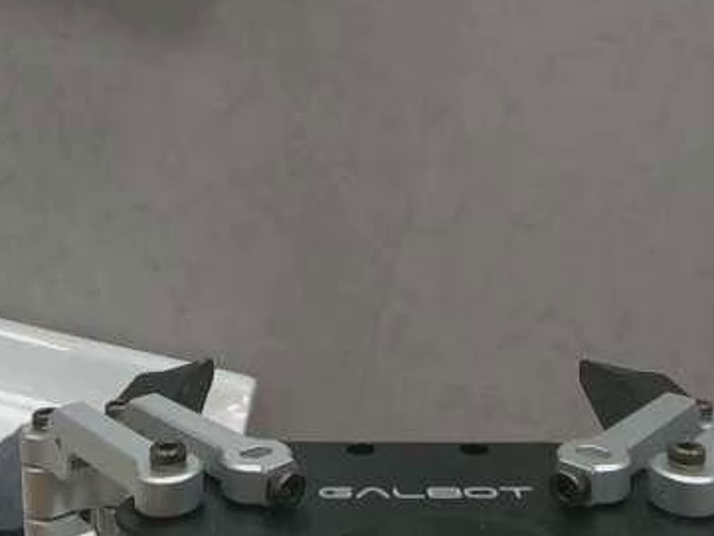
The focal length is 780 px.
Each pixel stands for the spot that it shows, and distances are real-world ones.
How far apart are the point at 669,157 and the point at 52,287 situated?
0.50 m

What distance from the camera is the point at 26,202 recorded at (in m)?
0.59

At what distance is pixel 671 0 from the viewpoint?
0.58 metres

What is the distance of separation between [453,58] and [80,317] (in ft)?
1.17

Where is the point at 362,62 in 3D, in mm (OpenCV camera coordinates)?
(5, -159, 584)

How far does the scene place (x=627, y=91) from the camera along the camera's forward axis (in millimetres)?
599

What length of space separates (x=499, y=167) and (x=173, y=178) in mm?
255

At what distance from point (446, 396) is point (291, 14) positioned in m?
0.33

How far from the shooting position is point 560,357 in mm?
643

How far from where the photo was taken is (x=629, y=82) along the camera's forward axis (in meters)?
0.60

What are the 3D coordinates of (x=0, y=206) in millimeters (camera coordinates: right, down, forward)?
(-274, -48, 593)

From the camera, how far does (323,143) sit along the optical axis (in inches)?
23.44

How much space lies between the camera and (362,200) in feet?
1.99

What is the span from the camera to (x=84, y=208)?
1.956 feet

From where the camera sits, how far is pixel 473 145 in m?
0.60

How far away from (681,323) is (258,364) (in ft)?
1.14

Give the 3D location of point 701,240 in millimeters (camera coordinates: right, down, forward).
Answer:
(280, -23, 627)

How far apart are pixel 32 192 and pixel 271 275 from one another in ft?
0.64
